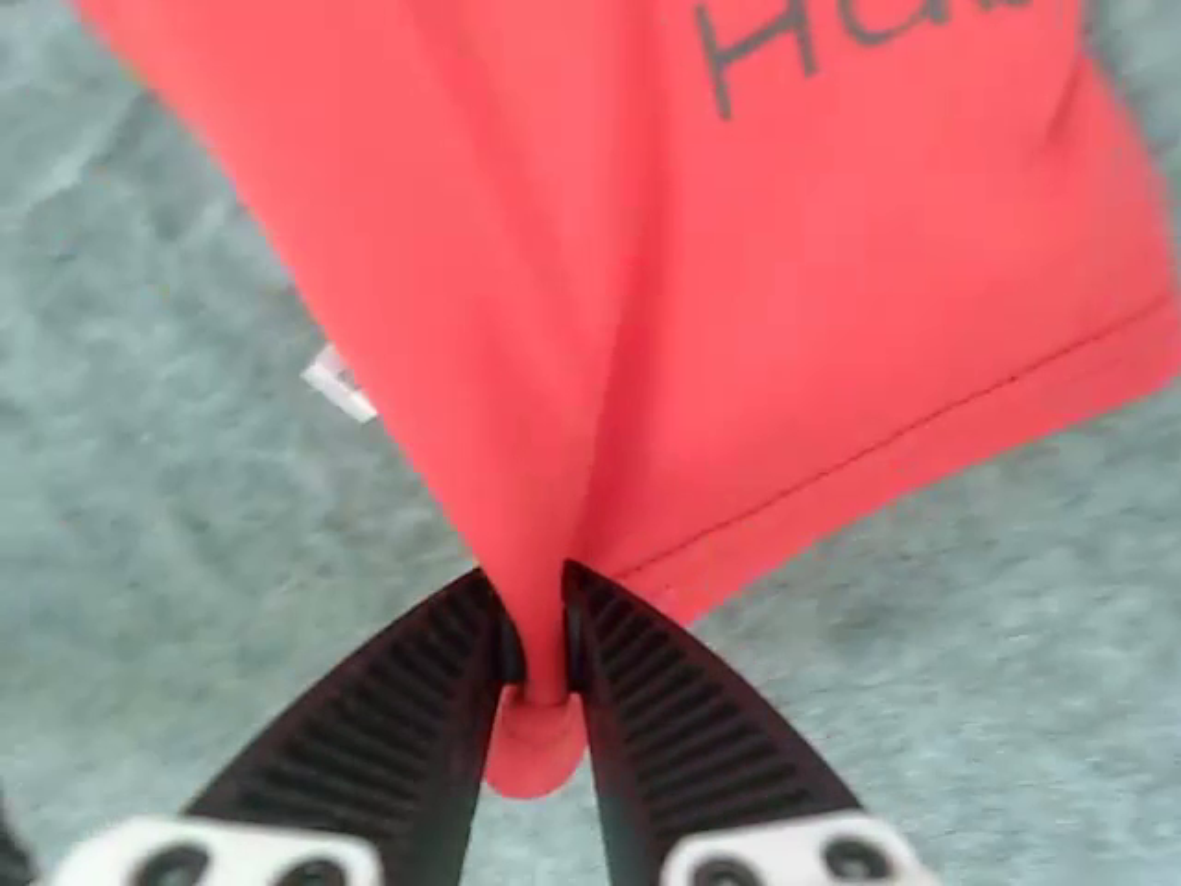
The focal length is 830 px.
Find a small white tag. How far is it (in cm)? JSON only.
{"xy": [329, 377], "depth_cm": 17.2}
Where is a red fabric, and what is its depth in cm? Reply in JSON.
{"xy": [683, 277], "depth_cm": 15.1}
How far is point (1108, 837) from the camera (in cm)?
22.2
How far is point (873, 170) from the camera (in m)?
0.144
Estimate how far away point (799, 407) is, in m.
0.160
